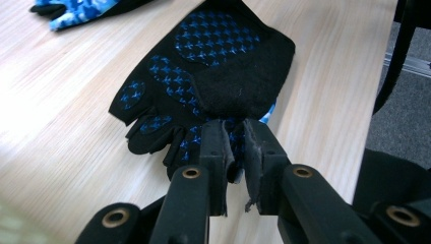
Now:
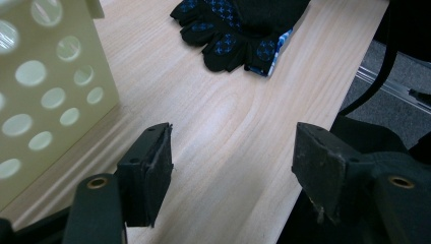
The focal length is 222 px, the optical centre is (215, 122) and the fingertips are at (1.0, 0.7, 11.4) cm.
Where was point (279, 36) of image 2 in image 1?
[258, 120]
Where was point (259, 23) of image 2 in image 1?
[228, 106]
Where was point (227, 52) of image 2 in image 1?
[198, 156]
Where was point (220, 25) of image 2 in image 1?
[180, 116]
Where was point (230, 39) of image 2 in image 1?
[199, 134]
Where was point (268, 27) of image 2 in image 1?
[242, 110]
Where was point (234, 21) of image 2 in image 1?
[198, 107]
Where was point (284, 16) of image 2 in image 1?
[262, 89]
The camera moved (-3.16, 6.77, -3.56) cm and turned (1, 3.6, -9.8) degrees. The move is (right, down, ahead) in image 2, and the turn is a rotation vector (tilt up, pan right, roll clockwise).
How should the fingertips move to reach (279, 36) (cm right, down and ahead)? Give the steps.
Same point in image 1: (258, 120)
Lens distortion: small
With the camera's turn undone = (258, 120) rotated by (-1, -3.6, 9.8) degrees = (243, 130)
Disparity in y = 130 - 36 = 94 px
Pixels from centre = 130 - 122 = 8 px
Depth = (focal length · move down - pixels from centre · move ahead) / disparity = (222 · 6.77 - 8 · (-3.56)) / 94 = (1502.94 - (-28.48)) / 94 = 1531.42 / 94 = 16.3 cm
Right of the camera = (x - centre x) · depth / focal length = (279 - 215) · 16.3 / 222 = 4.7 cm
Down from the camera = (y - centre y) · depth / focal length = (36 - 122) · 16.3 / 222 = -6.3 cm
Offset = (right, down, depth) - fingertips = (4.7, -6.3, 16.3) - (1.0, 0.7, 11.4) = (3.7, -7.0, 4.9) cm
Between the fingers? no
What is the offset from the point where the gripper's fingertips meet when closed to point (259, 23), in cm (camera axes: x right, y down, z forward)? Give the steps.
Same point in image 1: (228, 106)
Lens distortion: small
With the camera's turn undone = (228, 106) rotated by (-1, -3.6, 9.8) degrees = (216, 111)
Disparity in y = 111 - 23 = 88 px
Pixels from centre = 111 - 122 = -11 px
Depth = (focal length · move down - pixels from centre · move ahead) / disparity = (222 · 6.77 - (-11) · (-3.56)) / 88 = (1502.94 - 39.16) / 88 = 1463.78 / 88 = 16.6 cm
Right of the camera = (x - centre x) · depth / focal length = (259 - 215) · 16.6 / 222 = 3.3 cm
Down from the camera = (y - centre y) · depth / focal length = (23 - 122) · 16.6 / 222 = -7.4 cm
Offset = (right, down, depth) - fingertips = (3.3, -7.4, 16.6) - (1.0, 0.7, 11.4) = (2.3, -8.1, 5.2) cm
Between the fingers? no
